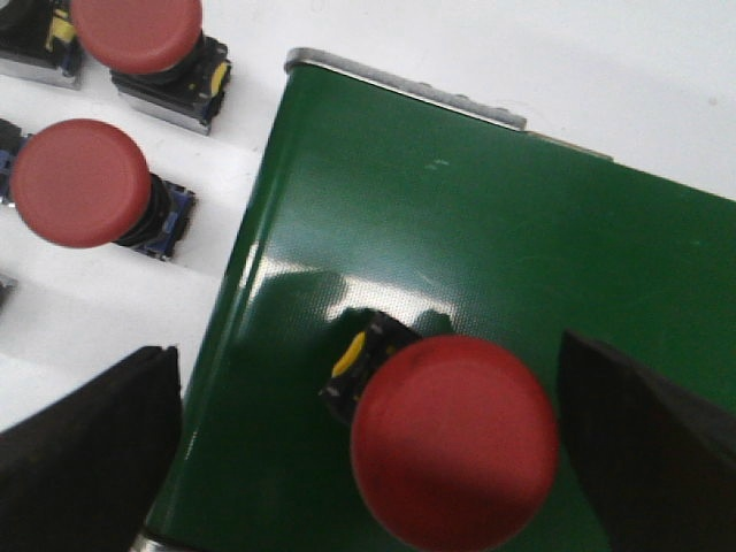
The camera sees pixel 108,60 at a depth of 16.9 cm.
The 3D distance between pixel 335,112 and pixel 230,269 comes to 6.0 cm.
Pixel 335,112 lies at roughly 17.9 cm from the camera.
Comparing pixel 407,360 and pixel 344,170, the smaller distance from the camera belongs to pixel 407,360.
The distance from the camera to pixel 363,531 is 17.0 cm.
Comparing pixel 607,136 with pixel 230,269, the object at greater depth is pixel 607,136.
Pixel 607,136 and pixel 344,170 sit about 15.0 cm from each other.
